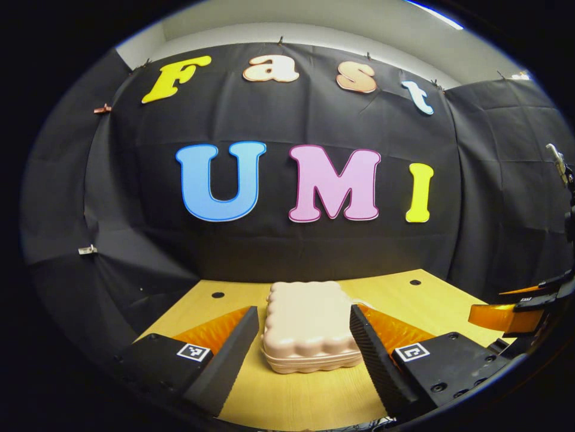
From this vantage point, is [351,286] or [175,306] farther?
[351,286]

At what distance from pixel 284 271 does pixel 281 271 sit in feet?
0.034

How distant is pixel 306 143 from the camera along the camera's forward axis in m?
0.694

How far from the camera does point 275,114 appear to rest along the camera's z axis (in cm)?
67.1

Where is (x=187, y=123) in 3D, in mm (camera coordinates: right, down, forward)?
(-427, -433, 639)

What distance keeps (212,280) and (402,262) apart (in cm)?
92.9

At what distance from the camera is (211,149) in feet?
2.138

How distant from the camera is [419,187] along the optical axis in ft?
2.442

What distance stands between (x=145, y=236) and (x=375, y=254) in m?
1.022

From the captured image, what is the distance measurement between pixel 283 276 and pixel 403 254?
584mm

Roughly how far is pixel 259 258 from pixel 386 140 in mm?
812

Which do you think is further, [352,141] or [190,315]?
[352,141]

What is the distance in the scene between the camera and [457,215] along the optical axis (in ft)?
2.539

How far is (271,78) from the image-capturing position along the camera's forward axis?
644mm

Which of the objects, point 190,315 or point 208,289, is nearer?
point 190,315

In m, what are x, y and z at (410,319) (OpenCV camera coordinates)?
(0.414, 0.407, 0.467)

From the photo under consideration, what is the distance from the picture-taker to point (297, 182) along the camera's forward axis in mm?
704

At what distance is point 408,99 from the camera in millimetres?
710

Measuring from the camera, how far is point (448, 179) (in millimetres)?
756

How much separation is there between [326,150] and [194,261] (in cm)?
76.4

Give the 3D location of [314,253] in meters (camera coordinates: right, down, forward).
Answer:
(0.111, 0.176, 0.773)
